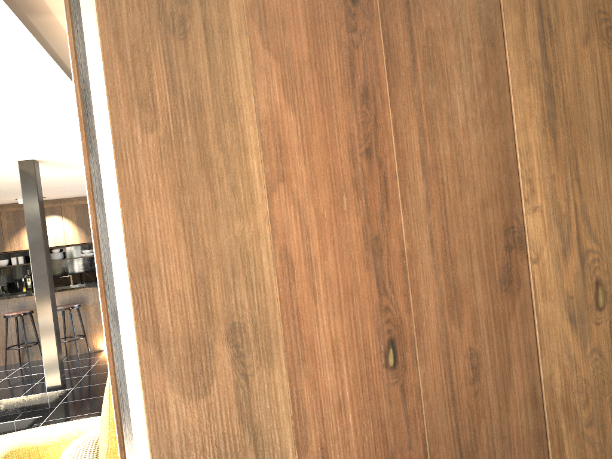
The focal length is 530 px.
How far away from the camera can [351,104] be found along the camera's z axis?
1.18m

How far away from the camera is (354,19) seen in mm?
1176

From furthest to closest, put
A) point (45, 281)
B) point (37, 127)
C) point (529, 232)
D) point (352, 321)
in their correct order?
point (45, 281), point (37, 127), point (529, 232), point (352, 321)

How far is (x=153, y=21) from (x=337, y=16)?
1.30ft

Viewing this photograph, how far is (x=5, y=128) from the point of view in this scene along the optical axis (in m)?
4.59

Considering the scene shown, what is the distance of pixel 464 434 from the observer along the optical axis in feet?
4.01

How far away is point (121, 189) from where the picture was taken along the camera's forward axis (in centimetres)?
108

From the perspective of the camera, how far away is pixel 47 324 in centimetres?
621

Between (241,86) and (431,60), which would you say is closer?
(241,86)

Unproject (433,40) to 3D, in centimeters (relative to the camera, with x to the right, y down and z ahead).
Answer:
(29, -45, 121)

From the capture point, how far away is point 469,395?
48.2 inches

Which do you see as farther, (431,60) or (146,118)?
(431,60)

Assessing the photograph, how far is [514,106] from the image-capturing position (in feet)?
4.10

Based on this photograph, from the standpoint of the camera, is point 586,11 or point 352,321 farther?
point 586,11

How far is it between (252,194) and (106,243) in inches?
15.0

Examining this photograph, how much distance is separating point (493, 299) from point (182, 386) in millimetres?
726

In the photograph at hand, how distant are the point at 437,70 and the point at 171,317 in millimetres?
806

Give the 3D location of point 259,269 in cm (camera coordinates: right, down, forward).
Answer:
(-10, 7, 114)

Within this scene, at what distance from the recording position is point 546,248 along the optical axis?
1.26 meters

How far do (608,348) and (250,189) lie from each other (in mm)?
951

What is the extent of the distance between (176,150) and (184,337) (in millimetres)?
389

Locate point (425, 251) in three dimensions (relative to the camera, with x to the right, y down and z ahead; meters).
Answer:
(0.27, 0.03, 1.21)

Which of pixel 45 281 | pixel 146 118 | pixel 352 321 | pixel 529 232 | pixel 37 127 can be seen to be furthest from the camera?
pixel 45 281
